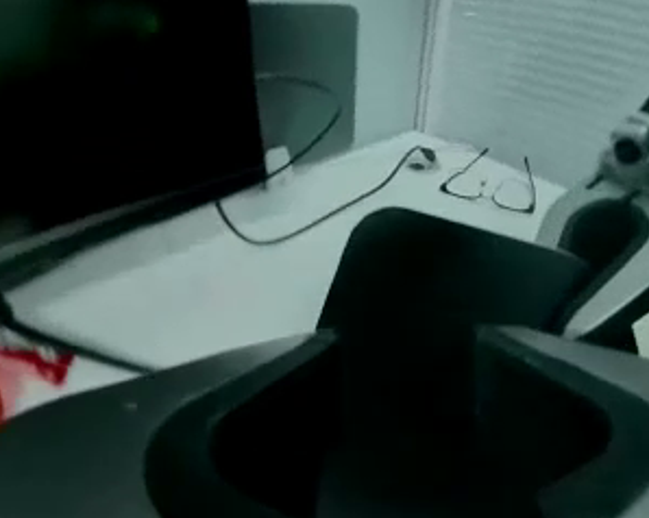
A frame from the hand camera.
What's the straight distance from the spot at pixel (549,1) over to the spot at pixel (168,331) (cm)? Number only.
66.9
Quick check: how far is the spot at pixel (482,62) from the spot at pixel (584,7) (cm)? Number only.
21.0
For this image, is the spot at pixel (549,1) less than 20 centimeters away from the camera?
nope
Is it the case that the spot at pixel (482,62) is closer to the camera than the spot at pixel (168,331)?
nope
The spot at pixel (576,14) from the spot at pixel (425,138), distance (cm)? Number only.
37.0
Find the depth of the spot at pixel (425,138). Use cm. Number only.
61.8
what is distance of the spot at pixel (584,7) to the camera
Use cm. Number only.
29.0
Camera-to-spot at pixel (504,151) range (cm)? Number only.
53.2
